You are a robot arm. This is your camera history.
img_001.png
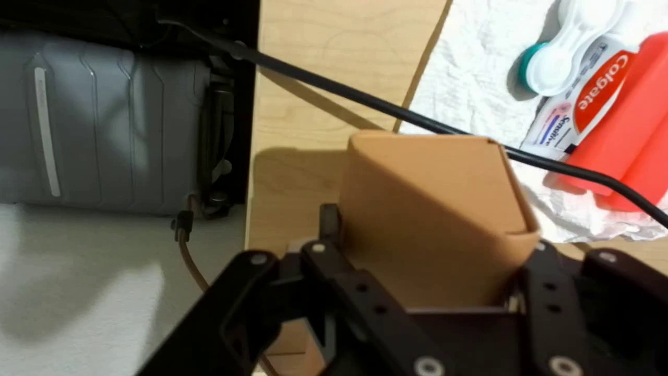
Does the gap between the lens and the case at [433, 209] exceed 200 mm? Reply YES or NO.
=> NO
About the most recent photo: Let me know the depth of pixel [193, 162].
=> 806 mm or so.
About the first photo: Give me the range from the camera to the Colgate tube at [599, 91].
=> Estimated at 229 mm.
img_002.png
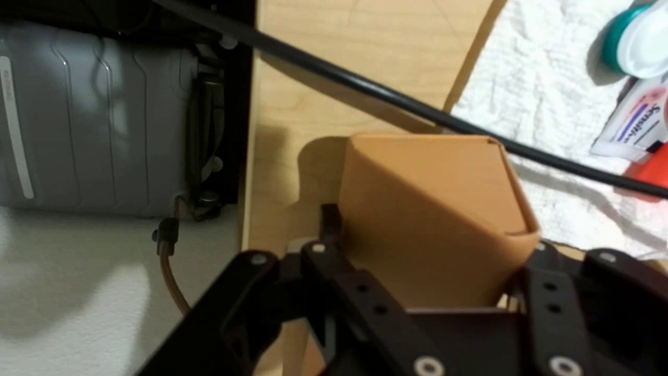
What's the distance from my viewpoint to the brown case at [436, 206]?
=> Estimated at 120 mm.
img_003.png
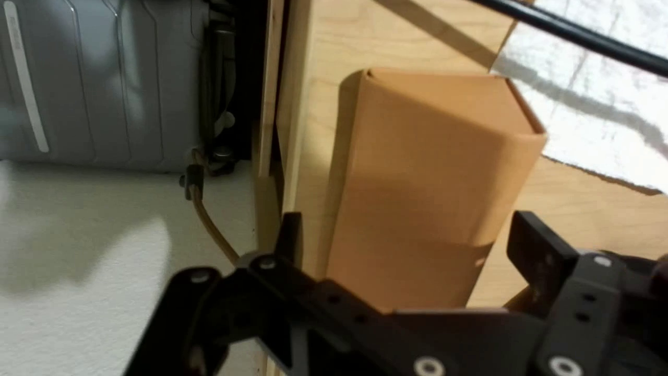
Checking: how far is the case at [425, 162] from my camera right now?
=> Around 147 mm.
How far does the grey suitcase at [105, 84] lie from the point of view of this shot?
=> It's about 663 mm away.
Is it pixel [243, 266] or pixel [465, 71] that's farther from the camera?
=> The farther one is pixel [465, 71].
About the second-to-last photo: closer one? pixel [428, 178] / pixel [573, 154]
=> Pixel [428, 178] is nearer the lens.
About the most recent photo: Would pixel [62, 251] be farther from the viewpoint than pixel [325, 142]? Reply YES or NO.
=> YES
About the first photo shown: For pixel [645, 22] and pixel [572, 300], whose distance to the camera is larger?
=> Pixel [645, 22] is the more distant one.
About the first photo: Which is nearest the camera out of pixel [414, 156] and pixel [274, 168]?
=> Pixel [414, 156], it seems.
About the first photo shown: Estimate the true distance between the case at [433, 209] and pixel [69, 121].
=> ~814 mm
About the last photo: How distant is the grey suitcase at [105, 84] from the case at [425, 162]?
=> Estimated: 696 mm.
